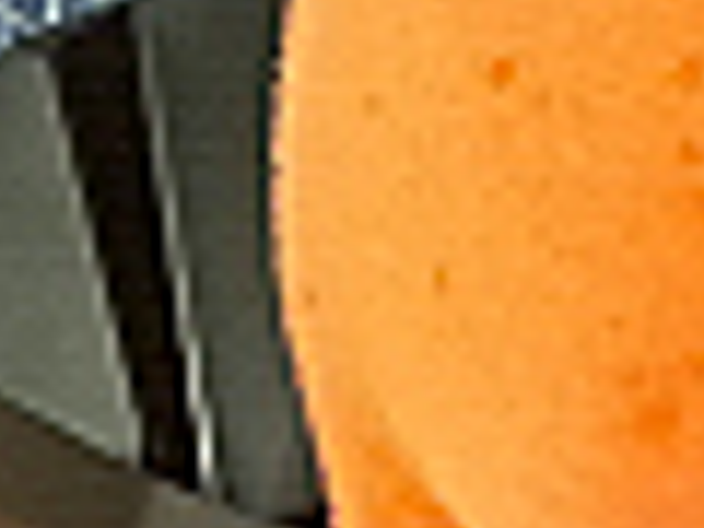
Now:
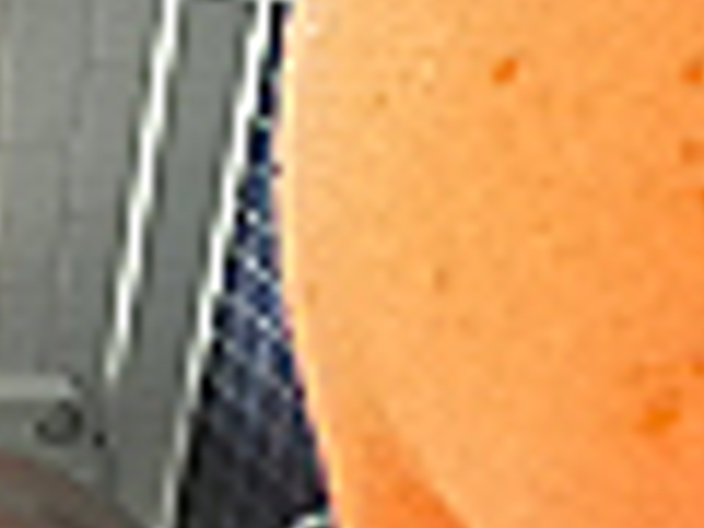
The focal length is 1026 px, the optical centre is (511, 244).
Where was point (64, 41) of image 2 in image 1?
out of view
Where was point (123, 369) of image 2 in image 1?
out of view
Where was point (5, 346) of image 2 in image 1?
out of view
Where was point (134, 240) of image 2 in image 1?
out of view
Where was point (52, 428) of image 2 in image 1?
out of view
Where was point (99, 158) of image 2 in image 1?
out of view
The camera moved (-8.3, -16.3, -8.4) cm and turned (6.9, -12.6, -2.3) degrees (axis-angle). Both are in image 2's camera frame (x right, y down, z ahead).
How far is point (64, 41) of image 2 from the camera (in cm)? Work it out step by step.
Same point in image 1: out of view, so can't triangulate
Depth by eye ≈ 97.6 cm
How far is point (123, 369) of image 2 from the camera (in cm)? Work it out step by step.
Same point in image 1: out of view, so can't triangulate
Depth by eye ≈ 114.6 cm
